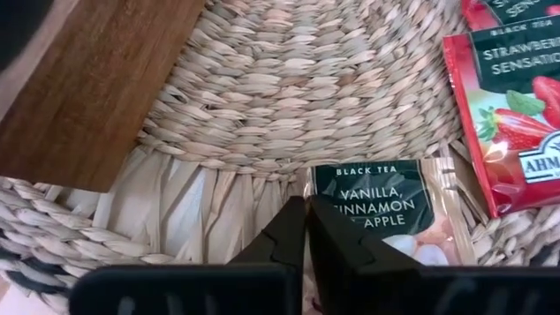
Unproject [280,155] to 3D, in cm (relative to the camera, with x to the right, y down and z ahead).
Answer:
(0.0, -0.1, 10.7)

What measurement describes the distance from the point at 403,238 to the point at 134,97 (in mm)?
103

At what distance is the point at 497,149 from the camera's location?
0.349 feet

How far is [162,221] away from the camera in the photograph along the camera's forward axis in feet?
0.324

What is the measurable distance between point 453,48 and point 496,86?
2.2 centimetres

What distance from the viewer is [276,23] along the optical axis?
0.383 feet

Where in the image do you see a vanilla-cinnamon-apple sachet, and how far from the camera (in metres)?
(377,211), 0.100 metres

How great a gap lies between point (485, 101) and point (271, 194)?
91 millimetres

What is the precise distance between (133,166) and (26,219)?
1.42 inches

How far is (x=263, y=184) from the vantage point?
0.347ft

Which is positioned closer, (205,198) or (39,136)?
(39,136)

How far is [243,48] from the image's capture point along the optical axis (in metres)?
0.114

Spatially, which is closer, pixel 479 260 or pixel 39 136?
pixel 39 136

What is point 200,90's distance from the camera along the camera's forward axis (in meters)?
0.110

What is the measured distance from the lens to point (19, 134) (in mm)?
65

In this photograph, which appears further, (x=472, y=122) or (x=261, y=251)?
(x=472, y=122)

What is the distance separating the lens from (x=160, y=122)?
4.16 inches

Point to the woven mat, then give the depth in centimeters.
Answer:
(298,87), 11.3 centimeters

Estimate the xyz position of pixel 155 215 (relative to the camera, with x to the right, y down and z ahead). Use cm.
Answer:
(-4.3, 2.0, 9.9)
